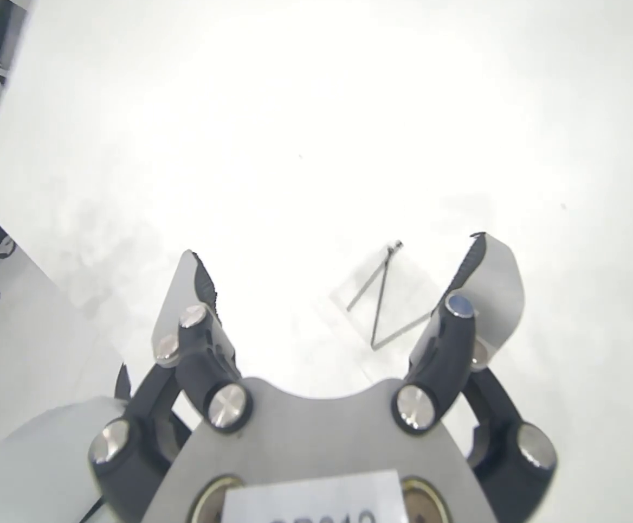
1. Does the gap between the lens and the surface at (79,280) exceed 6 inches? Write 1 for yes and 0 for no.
1
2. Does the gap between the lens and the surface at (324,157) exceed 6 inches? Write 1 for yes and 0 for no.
1
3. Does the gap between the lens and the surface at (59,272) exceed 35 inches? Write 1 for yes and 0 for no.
0
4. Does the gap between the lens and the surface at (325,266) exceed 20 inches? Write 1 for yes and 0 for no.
0
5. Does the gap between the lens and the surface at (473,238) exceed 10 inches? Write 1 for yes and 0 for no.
0
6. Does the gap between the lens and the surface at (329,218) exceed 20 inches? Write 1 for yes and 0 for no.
0
